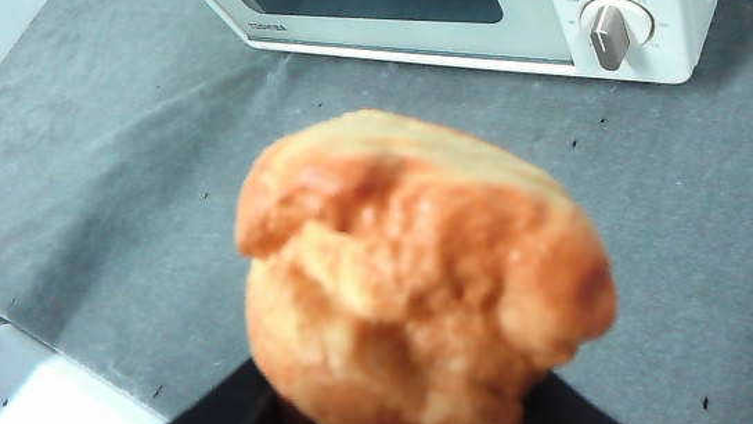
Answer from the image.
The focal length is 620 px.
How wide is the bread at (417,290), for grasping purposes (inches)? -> 1.9 inches
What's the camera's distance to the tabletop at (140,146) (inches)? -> 23.6 inches
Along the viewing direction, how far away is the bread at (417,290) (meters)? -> 0.076 meters
